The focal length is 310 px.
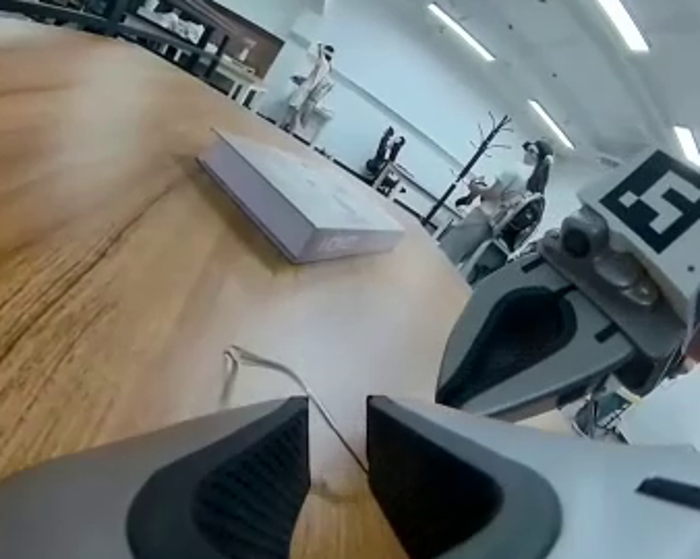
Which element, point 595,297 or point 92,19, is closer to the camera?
point 595,297

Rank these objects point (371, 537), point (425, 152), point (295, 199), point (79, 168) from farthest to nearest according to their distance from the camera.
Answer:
point (425, 152) > point (295, 199) > point (79, 168) > point (371, 537)

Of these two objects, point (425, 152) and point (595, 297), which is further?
point (425, 152)

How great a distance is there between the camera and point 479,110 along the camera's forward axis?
16.833 feet

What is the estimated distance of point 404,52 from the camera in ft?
14.95

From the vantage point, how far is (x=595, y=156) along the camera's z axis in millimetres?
4802

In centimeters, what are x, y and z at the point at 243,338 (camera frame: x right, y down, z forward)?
(-5.7, 3.2, 16.3)

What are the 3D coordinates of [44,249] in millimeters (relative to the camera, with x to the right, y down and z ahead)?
(-144, -11, 111)

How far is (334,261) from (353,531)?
0.787ft

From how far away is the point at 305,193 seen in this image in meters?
0.30

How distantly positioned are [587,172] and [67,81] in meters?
7.21

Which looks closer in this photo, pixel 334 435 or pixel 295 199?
pixel 334 435

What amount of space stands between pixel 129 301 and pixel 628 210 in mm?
263

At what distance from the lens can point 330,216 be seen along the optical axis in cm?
29.0

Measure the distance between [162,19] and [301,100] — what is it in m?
2.70

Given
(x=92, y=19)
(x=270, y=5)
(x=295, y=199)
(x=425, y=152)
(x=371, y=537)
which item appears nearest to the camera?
(x=371, y=537)

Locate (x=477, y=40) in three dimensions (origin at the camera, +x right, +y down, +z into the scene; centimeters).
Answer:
(190.8, -344.5, 364.6)

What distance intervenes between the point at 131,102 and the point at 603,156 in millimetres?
6711

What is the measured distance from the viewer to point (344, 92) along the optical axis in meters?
4.91

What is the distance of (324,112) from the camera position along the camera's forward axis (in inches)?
191.24

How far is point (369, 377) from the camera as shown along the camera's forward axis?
0.21m

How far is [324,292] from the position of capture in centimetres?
25.8
